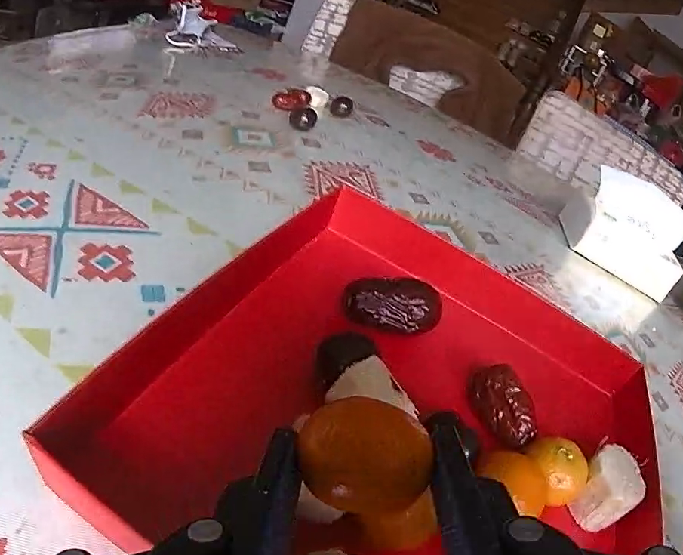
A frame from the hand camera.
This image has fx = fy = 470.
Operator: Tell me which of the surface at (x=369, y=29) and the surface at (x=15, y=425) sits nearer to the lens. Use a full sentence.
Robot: Between the surface at (x=15, y=425) and the surface at (x=369, y=29), the nearer to the camera turns out to be the surface at (x=15, y=425).
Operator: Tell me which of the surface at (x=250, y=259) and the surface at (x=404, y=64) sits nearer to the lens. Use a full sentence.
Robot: Between the surface at (x=404, y=64) and the surface at (x=250, y=259), the nearer to the camera turns out to be the surface at (x=250, y=259).
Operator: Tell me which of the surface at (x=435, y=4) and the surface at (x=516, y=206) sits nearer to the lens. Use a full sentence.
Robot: Between the surface at (x=516, y=206) and the surface at (x=435, y=4), the nearer to the camera turns out to be the surface at (x=516, y=206).
